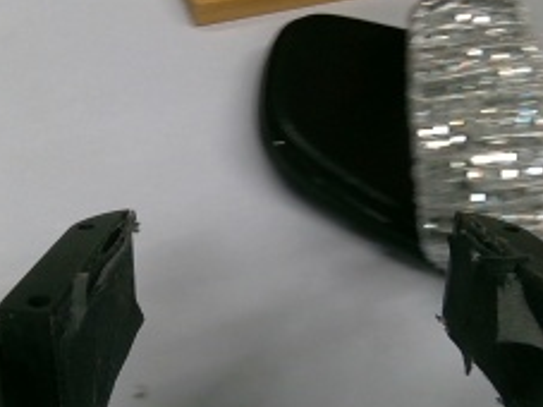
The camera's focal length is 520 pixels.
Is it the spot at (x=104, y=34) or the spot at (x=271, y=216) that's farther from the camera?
the spot at (x=104, y=34)
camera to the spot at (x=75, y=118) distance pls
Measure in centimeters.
17.2 centimetres
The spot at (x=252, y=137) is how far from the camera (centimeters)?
17.6 centimetres
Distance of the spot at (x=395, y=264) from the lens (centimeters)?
15.5 centimetres
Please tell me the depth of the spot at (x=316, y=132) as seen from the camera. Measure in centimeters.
16.0 centimetres
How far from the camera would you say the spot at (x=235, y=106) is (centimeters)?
18.2 centimetres
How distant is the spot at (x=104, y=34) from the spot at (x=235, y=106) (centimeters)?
6.0 centimetres
